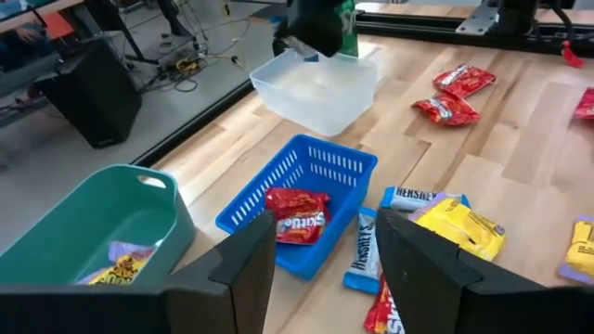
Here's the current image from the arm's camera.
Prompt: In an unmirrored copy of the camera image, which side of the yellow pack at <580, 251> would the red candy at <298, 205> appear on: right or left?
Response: left

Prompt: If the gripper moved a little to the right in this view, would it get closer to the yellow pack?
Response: yes

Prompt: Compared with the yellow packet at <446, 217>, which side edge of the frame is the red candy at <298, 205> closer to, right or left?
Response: left

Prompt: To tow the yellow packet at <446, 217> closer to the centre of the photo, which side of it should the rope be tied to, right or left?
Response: left

